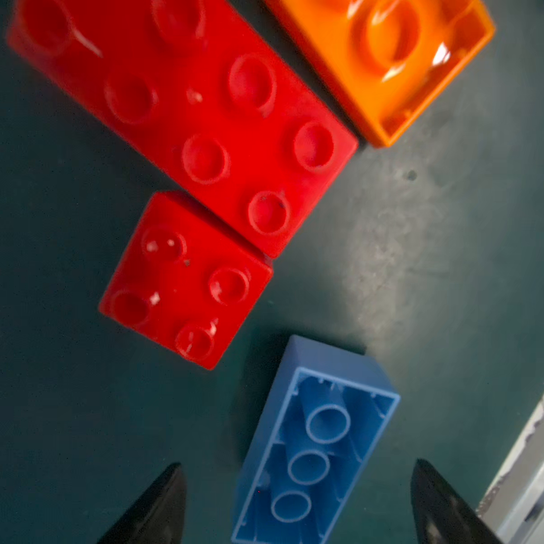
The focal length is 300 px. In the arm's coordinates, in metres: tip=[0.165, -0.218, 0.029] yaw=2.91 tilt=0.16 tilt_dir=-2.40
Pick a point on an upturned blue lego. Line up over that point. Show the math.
Upturned blue lego: pixel (316, 438)
Where the gripper would land: (298, 461)
Error right in the picture: about 0.005 m
Error up in the picture: about 0.010 m
Picture right, in the arm's axes = (cos(yaw), sin(yaw)) = (cos(2.91), sin(2.91)) = (-0.973, 0.230)
Picture up, in the arm's axes = (-sin(yaw), cos(yaw)) = (-0.230, -0.973)
Move = error right * picture right + error up * picture up = 0.005 * (-0.973, 0.230) + 0.010 * (-0.230, -0.973) = (-0.007, -0.009) m
New position = tip + move = (0.165, -0.218) + (-0.007, -0.009) = (0.158, -0.227) m
Distance to move = sqrt((-0.007)^2 + (-0.009)^2) = 0.011 m
Lined up before the move (within 0.02 m)? 0.011 < 0.02, so yes
